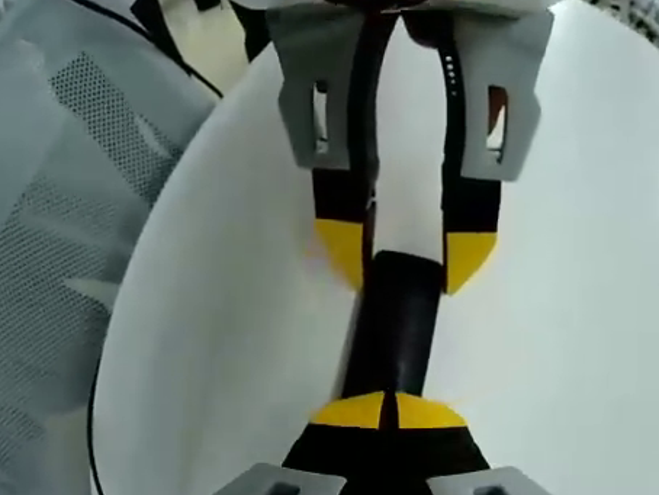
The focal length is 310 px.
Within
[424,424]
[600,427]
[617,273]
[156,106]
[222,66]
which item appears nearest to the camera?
[424,424]

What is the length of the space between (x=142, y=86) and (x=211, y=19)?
2.068 metres

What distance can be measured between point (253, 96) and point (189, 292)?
0.536 ft

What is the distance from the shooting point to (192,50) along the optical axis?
1399 mm

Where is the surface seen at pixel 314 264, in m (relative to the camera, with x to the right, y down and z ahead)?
(-0.009, 0.010, 0.173)

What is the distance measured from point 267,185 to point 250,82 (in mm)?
119

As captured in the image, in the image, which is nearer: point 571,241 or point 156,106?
point 571,241

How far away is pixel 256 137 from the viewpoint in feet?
0.701

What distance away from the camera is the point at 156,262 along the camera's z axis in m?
0.189

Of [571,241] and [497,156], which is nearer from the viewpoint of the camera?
[497,156]

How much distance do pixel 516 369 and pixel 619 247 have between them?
125mm

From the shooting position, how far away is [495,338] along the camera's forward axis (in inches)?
5.68

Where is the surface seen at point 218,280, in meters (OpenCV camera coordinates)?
(-0.068, 0.020, 0.178)

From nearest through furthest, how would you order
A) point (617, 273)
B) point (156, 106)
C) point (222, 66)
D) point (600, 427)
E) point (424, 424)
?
point (424, 424)
point (600, 427)
point (617, 273)
point (156, 106)
point (222, 66)

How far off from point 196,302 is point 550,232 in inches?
8.94

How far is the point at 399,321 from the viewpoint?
0.139 m

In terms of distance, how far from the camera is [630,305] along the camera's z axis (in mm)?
131

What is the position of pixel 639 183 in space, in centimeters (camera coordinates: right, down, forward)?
(26.5, -5.7, 16.0)

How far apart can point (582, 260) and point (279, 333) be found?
0.194 meters

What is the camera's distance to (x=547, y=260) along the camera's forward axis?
6.06 inches

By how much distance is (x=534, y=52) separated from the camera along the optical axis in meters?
0.063

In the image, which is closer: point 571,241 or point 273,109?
point 571,241

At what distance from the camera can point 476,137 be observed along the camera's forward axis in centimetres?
8.9
